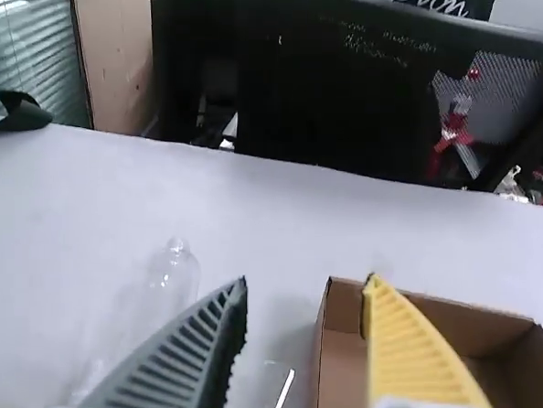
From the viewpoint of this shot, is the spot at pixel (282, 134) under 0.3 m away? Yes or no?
No.
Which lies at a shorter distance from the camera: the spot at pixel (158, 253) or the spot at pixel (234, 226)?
The spot at pixel (158, 253).
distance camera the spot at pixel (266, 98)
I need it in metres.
0.599 m.
